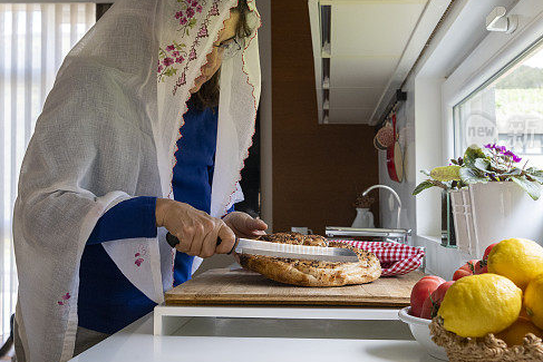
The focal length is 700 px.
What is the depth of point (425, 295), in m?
0.88
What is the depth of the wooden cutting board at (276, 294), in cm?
106.9
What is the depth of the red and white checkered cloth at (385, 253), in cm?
141.0
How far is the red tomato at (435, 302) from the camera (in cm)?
80.6
